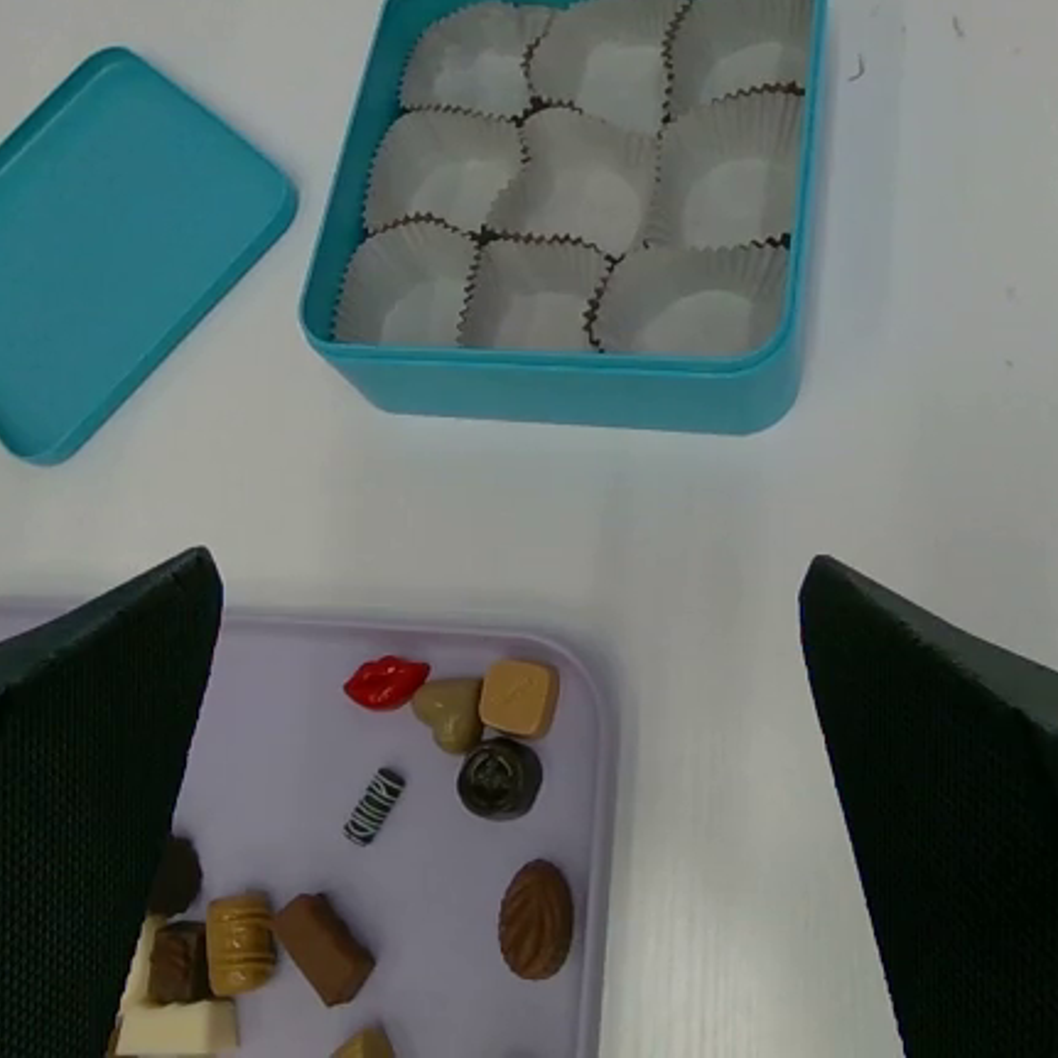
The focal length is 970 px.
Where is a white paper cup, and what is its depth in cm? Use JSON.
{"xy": [600, 62], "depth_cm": 41.3}
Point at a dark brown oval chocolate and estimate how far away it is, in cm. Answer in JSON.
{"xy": [538, 909], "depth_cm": 31.2}
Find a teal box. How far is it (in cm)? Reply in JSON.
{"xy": [742, 393], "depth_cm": 33.5}
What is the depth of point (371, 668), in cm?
36.1
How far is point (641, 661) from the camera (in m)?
0.345
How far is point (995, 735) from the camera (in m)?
0.090
